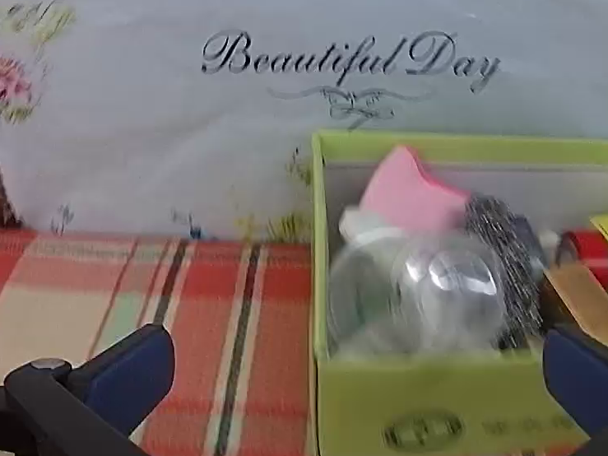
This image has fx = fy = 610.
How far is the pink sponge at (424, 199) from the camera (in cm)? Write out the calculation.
Actual size ≈ 5.5 cm
Opposite edges: (373, 172), (462, 219)
Size in pixels = √((462 − 373)² + (219 − 172)²) = 101 px
Depth = focal length × actual size ÷ size in pixels = 610 × 5.5 ÷ 101 = 33.2 cm
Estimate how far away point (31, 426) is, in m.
0.08
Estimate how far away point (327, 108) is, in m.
0.37
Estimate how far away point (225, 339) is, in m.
0.33
